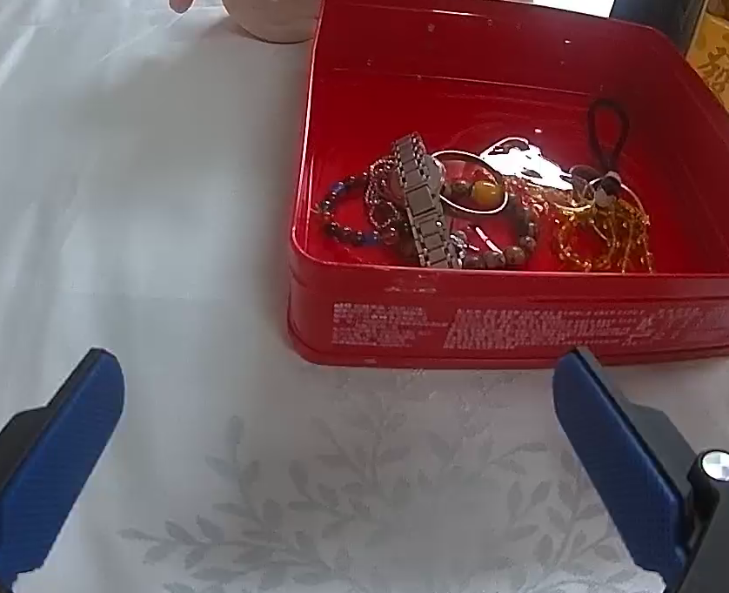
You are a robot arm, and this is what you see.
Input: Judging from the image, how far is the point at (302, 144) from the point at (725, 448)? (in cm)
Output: 24.3 cm.
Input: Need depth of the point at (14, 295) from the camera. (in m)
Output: 0.225 m.
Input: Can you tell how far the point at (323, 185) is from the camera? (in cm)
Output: 28.4 cm.
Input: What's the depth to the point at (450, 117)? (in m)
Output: 0.331 m.
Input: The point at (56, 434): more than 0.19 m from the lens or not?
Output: No.
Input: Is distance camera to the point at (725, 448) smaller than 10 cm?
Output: No.
